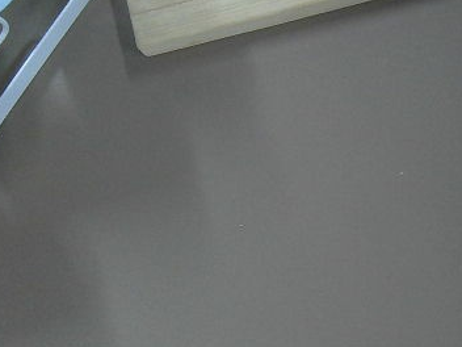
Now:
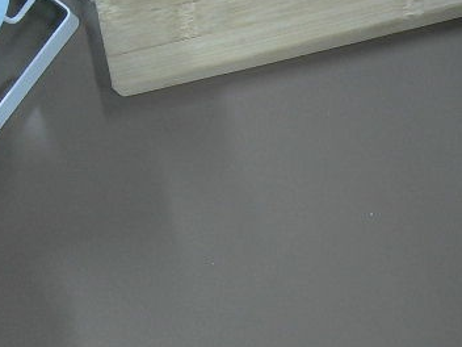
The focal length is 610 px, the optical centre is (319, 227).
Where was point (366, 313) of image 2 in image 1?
[398, 273]
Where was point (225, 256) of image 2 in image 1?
[253, 218]
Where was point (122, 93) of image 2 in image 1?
[146, 53]
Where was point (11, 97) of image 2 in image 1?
[33, 59]
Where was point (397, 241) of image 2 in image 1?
[428, 200]
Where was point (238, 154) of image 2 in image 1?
[265, 113]
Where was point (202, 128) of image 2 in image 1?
[228, 87]
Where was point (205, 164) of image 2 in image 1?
[232, 125]
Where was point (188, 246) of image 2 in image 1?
[216, 207]
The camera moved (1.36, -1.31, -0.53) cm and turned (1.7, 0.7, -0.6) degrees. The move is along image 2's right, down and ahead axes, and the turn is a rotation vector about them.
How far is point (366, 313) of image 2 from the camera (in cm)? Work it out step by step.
Match in image 1: (398, 273)
Lens distortion: small
Without the rotation = (398, 273) rotated by (-1.7, -0.7, 0.6) degrees = (390, 292)
Disparity in x = 390 - 366 = 24 px
Pixels from centre = 390 - 319 = 71 px
Depth = (focal length * move right - pixels from centre * move ahead) / disparity = (610 * 1.36 - 71 * (-0.53)) / 24 = (829.6 - (-37.63)) / 24 = 867.23 / 24 = 36.1 cm
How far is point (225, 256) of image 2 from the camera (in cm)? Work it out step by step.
Match in image 1: (253, 218)
Lens distortion: small
Without the rotation = (253, 218) rotated by (-1.7, -0.7, 0.6) degrees = (245, 235)
Disparity in y = 235 - 256 = -21 px
Pixels from centre = 235 - 227 = 8 px
Depth = (focal length * move down - pixels from centre * move ahead) / disparity = (610 * (-1.31) - 8 * (-0.53)) / (-21) = (-799.1 - (-4.24)) / (-21) = -794.86 / (-21) = 37.9 cm
